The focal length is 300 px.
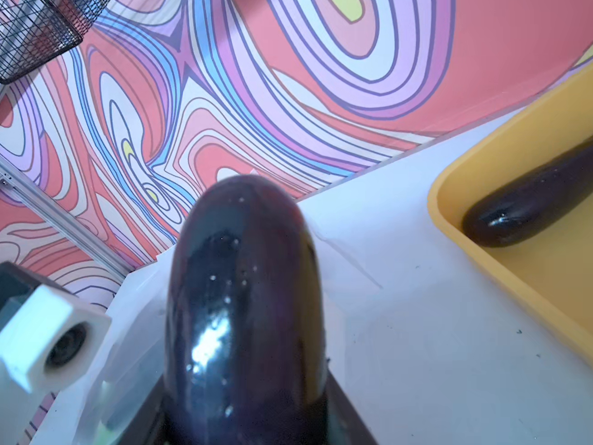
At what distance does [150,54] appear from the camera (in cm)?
43.9

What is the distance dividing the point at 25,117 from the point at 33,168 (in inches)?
5.24

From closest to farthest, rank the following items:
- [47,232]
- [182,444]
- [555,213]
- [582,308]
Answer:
[182,444] < [582,308] < [555,213] < [47,232]

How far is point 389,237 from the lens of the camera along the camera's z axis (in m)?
0.372

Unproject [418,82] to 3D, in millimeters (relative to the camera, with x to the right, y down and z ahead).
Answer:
(157, -174, 428)

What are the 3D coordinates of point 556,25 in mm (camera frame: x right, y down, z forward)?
(280, -202, 376)

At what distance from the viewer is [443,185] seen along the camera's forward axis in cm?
28.4

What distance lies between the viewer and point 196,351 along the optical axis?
0.236 ft

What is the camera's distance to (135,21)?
41.1cm

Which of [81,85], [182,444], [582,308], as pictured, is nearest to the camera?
[182,444]

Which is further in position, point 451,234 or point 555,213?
point 555,213

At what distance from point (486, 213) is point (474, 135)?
166 mm

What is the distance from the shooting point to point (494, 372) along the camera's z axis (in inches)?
9.57

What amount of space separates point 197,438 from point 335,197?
16.73 inches

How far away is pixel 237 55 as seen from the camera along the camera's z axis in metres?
0.429

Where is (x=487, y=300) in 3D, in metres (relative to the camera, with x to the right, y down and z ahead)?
(0.151, 0.058, 0.277)

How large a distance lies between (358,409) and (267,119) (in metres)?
0.383

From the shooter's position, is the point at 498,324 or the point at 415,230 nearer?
the point at 498,324

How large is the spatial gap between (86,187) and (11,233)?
18.7 centimetres

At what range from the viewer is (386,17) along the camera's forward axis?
38.6 centimetres

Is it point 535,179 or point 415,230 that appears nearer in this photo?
point 535,179

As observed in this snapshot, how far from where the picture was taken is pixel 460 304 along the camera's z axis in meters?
0.285

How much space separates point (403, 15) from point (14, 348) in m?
0.458
